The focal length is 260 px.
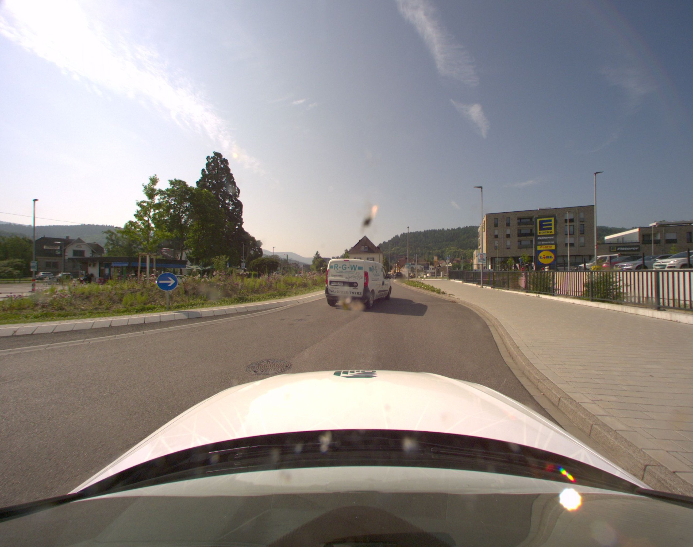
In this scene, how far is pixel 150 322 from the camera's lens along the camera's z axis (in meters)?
7.34

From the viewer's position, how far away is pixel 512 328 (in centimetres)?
614

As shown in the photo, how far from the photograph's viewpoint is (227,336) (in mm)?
5997

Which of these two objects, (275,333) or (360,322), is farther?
(360,322)

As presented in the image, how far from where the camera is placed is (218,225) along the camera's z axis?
46791mm

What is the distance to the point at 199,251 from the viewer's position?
44.8 meters

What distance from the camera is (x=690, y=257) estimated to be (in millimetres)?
16017

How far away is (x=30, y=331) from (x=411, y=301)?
39.5 feet

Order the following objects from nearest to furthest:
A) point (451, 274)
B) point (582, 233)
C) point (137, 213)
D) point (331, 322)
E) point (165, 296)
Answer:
point (331, 322) → point (165, 296) → point (137, 213) → point (451, 274) → point (582, 233)

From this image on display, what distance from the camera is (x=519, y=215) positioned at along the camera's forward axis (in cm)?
7085

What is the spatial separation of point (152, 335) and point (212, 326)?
4.07 ft

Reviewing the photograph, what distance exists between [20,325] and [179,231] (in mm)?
42361

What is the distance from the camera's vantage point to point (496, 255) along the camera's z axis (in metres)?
71.5

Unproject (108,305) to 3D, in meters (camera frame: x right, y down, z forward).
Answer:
(-8.85, 1.19, 9.46)

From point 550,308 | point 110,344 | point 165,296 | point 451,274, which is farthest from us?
point 451,274

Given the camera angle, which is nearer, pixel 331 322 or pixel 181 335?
pixel 181 335

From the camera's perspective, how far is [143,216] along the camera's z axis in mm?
14522

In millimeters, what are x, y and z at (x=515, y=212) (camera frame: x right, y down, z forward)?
(44158, -15855, 69844)

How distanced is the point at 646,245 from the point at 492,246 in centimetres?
3155

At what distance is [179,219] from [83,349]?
147 feet

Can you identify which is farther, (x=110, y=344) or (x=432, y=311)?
(x=432, y=311)

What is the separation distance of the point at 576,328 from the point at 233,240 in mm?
61856

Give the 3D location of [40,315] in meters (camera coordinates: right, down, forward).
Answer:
(-10.10, 1.41, 8.43)
